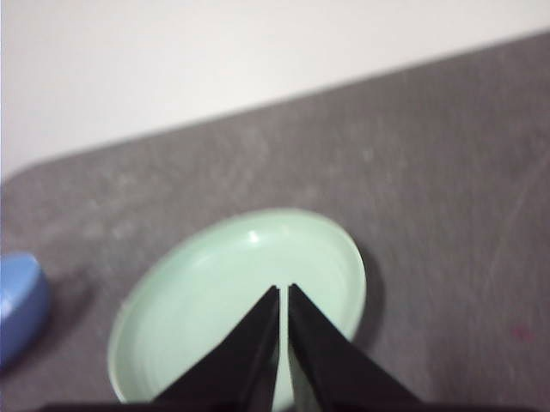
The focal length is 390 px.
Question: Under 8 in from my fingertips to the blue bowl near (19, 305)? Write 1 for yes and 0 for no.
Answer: 0

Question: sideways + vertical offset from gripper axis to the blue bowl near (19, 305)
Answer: 8.9 in left, then 5.1 in down

